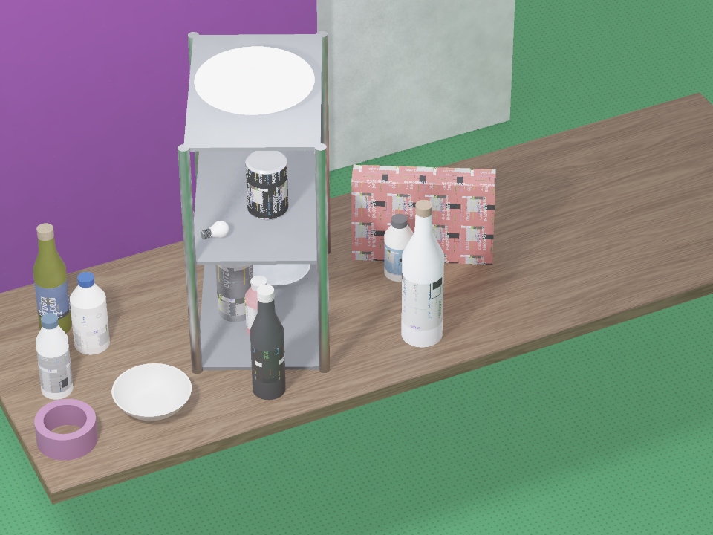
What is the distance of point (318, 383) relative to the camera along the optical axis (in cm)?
438.4

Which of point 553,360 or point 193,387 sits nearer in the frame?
point 193,387

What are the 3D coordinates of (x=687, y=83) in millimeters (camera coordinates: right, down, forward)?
(857, -476, 6268)

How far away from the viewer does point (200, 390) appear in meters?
4.370

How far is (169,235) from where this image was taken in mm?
5714

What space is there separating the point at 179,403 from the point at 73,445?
0.220 metres

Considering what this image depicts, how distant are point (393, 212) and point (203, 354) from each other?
46.0 centimetres

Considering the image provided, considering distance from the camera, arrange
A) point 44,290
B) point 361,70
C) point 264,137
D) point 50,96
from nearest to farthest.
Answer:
1. point 264,137
2. point 44,290
3. point 50,96
4. point 361,70

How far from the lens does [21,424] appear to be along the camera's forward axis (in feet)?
14.111

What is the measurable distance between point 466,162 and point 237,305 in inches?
26.60

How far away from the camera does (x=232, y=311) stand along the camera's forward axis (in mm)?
4491

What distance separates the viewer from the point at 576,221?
187.02 inches

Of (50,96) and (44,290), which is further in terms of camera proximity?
(50,96)

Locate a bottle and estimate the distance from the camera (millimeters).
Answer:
(51, 279), 4404 millimeters

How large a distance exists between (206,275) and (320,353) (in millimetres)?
352

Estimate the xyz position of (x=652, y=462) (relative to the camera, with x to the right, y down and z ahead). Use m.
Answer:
(0.631, 0.416, 5.163)

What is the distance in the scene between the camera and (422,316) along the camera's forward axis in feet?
14.480

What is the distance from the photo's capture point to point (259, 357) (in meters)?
4.289
